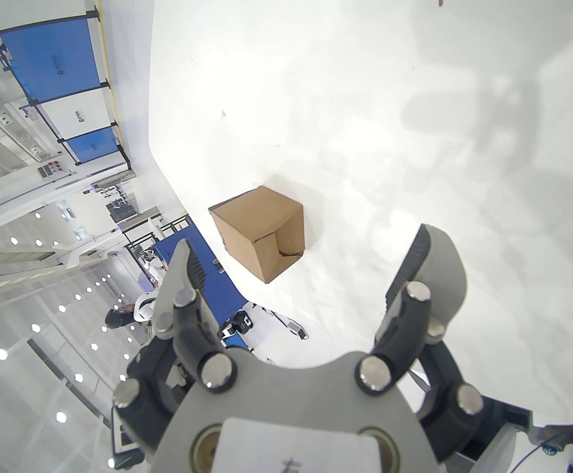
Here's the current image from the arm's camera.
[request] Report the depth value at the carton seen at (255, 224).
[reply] 9.8 inches
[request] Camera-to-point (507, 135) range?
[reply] 4.4 inches
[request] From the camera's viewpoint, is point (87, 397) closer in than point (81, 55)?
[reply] No
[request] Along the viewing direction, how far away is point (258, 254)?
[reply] 9.5 inches
